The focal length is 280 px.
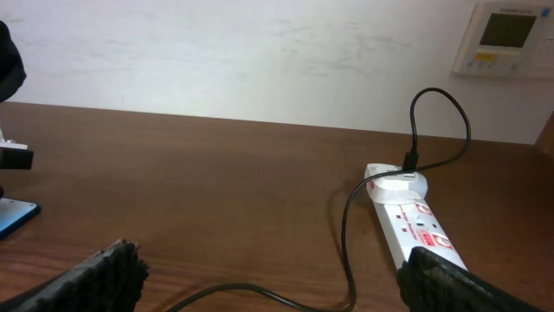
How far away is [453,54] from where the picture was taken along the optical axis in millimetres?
538

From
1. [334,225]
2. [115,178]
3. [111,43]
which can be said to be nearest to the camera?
[334,225]

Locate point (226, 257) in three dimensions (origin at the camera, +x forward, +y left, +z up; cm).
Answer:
(30.1, 5.2, -10.9)

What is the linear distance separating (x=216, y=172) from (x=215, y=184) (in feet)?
0.108

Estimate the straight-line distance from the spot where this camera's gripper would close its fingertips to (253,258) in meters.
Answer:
0.222

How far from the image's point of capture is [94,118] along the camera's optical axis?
1.936ft

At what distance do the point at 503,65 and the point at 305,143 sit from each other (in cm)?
40.6

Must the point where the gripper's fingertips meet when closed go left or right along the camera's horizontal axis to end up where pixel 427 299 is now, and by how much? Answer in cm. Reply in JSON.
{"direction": "right", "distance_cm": 4.5}

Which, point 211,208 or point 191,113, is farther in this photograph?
point 191,113

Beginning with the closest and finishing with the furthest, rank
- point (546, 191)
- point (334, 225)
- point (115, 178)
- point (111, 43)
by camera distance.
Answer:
1. point (334, 225)
2. point (115, 178)
3. point (546, 191)
4. point (111, 43)

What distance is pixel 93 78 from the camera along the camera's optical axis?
60.2 cm

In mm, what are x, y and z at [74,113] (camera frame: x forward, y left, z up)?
(606, 435, 93)

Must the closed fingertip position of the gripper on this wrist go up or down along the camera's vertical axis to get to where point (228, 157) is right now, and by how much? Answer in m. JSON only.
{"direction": "up", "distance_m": 0.032}

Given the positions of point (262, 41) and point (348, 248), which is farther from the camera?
point (262, 41)

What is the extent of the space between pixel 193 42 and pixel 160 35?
0.066m

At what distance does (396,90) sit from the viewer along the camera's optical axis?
22.82 inches

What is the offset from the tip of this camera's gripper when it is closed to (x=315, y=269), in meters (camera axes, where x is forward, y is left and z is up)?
(0.200, -0.043, -0.084)

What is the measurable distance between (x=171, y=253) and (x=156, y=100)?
16.53 inches

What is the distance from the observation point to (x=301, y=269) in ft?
0.964

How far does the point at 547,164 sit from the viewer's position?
54.5 cm

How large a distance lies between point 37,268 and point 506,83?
0.796 metres

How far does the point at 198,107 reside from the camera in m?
0.623

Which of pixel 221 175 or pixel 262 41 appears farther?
pixel 262 41

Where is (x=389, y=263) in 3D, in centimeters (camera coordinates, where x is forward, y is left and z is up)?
(30.8, -12.7, -11.9)

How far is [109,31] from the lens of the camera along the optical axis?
55.4 cm

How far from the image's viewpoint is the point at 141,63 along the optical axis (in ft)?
1.911

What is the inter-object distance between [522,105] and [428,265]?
27.51 inches
